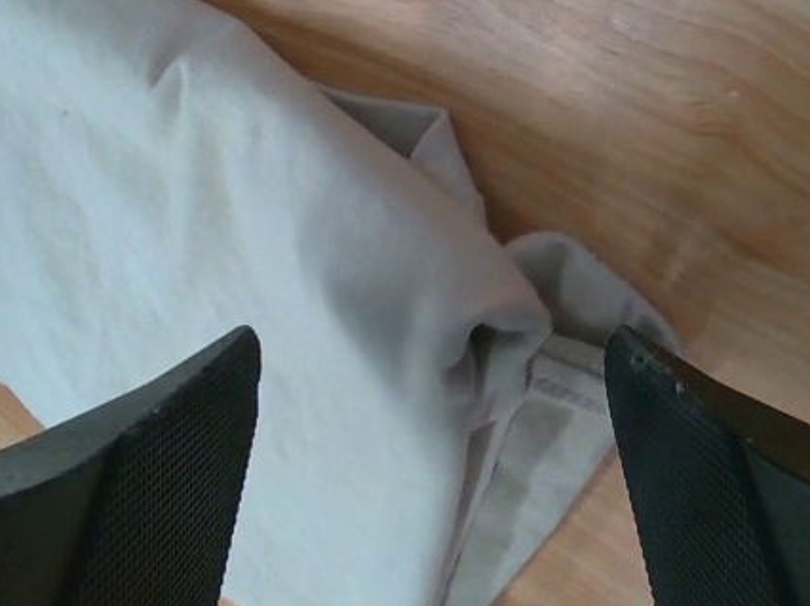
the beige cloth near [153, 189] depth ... 19.6 cm
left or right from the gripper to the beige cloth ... left
